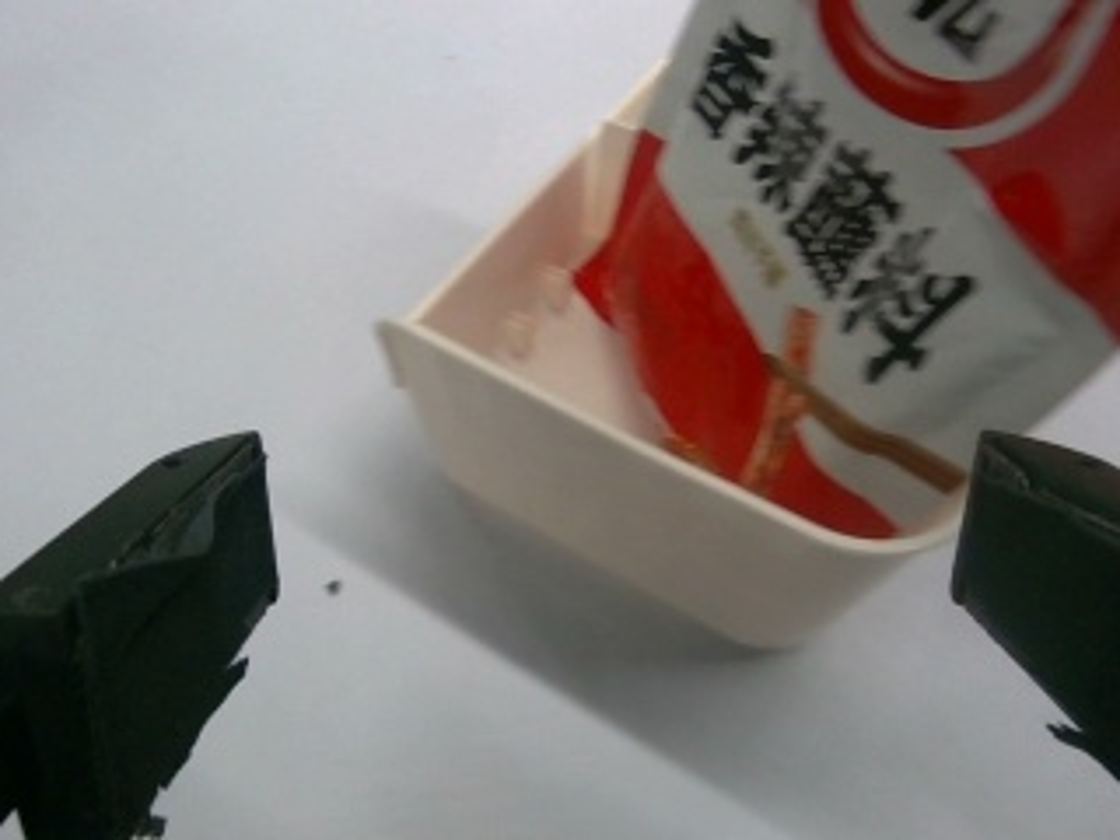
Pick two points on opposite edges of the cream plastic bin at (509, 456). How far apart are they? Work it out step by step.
True span ~ 15.1 cm
Edge pixels: (507, 224), (811, 635)
Apparent span = sqrt((811 - 507)**2 + (635 - 224)**2) = 511 px
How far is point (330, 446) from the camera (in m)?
0.256
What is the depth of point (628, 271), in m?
0.242
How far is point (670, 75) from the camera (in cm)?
22.5
